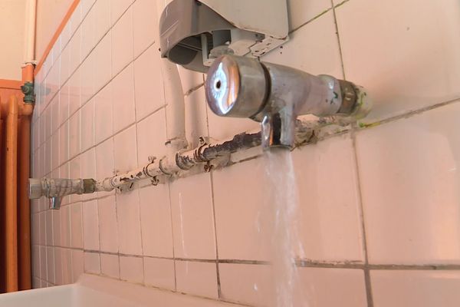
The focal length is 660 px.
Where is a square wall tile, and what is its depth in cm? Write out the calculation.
Pixel: (324, 206)
Edges: (323, 140), (332, 260)
Size in pixels = √((332 - 323)² + (260 - 140)²) = 120 px
Real size ≈ 13.6 cm
Distance from the camera = focal length · real size / size in pixels = 660 · 13.6 / 120 = 74.8 cm
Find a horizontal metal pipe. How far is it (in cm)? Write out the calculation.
Pixel: (165, 164)
Edges: (29, 196), (335, 123)
Size in pixels = √((335 - 29)² + (196 - 123)²) = 315 px
Real size ≈ 47.9 cm
Distance from the camera = focal length · real size / size in pixels = 660 · 47.9 / 315 = 100.4 cm
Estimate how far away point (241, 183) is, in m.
0.876
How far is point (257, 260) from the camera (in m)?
0.849
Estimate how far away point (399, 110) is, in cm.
68.4
